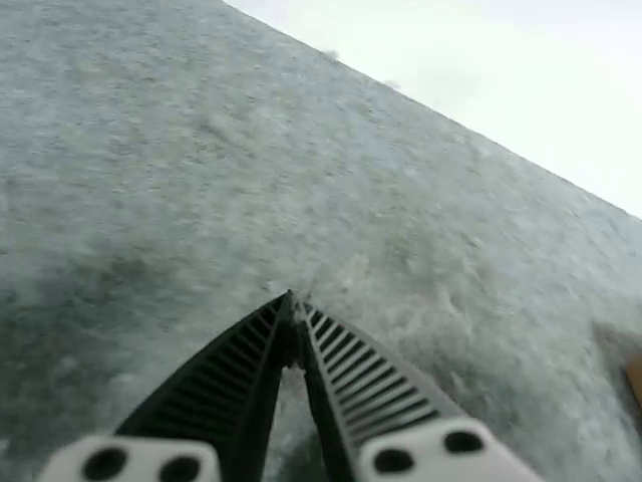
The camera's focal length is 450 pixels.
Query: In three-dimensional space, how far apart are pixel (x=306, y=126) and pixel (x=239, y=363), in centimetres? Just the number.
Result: 25.6
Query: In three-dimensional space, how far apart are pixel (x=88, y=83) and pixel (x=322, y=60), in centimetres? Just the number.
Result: 20.7
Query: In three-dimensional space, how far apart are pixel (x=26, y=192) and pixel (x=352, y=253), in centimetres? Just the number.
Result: 16.9
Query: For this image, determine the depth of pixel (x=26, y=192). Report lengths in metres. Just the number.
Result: 0.209
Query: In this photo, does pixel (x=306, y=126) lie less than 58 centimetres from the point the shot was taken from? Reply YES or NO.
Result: YES.
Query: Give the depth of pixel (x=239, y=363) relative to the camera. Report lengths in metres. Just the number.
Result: 0.105
